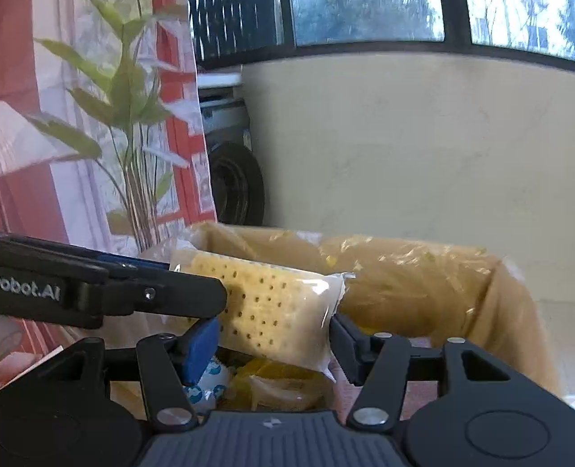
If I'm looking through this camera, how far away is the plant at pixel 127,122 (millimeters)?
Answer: 564 mm
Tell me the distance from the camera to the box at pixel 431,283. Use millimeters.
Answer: 253 mm
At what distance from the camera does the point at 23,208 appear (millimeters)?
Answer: 413 mm
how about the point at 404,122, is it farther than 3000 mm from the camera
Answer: no
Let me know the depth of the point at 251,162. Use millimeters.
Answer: 1300 mm
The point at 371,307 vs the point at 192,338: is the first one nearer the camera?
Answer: no
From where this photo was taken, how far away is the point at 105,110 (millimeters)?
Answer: 519 mm
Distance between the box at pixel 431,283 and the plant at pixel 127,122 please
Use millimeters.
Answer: 582 mm
